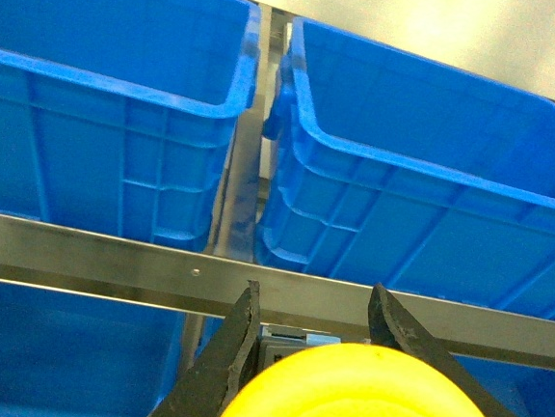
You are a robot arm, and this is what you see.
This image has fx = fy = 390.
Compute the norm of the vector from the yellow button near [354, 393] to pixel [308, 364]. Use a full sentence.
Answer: The yellow button near [354, 393] and pixel [308, 364] are 0.3 in apart.
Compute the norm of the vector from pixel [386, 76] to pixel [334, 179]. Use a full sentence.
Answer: Pixel [386, 76] and pixel [334, 179] are 13.2 in apart.
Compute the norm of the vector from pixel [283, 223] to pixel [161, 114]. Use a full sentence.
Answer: Pixel [283, 223] and pixel [161, 114] are 5.6 in apart.
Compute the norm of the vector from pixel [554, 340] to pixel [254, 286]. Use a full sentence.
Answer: Pixel [554, 340] and pixel [254, 286] are 19.1 in apart.
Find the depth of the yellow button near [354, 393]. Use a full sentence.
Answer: The distance from the camera to the yellow button near [354, 393] comes out to 2.5 in.
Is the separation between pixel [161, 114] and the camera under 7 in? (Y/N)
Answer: N
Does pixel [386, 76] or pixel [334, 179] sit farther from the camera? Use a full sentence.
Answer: Of pixel [386, 76] and pixel [334, 179], the more remote from the camera is pixel [386, 76].
